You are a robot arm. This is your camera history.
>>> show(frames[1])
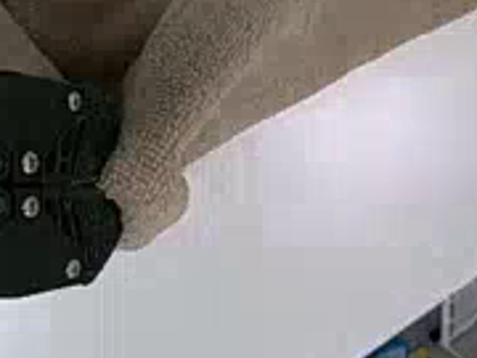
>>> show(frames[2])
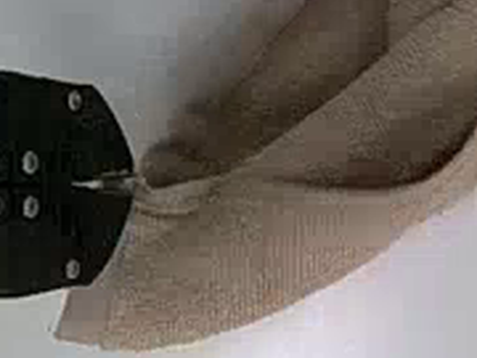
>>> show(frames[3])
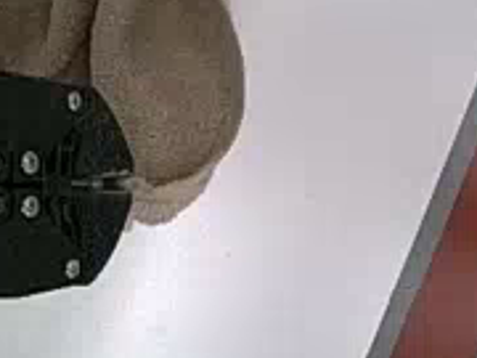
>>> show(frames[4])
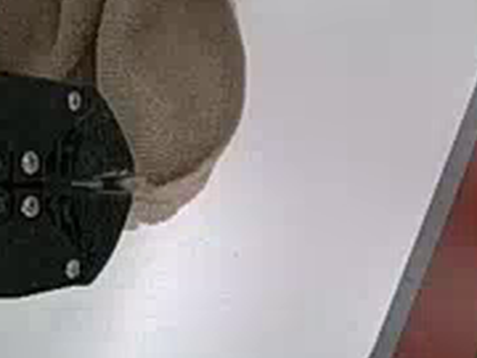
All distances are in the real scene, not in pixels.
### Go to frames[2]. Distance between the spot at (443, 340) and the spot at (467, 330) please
1.6 centimetres

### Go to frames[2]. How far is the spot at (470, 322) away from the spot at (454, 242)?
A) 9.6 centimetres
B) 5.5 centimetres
B

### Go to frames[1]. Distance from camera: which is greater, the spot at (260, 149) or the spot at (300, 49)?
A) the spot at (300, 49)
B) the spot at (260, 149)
B

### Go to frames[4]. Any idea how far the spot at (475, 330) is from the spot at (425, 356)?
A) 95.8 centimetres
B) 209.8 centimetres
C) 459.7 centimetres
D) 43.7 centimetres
D

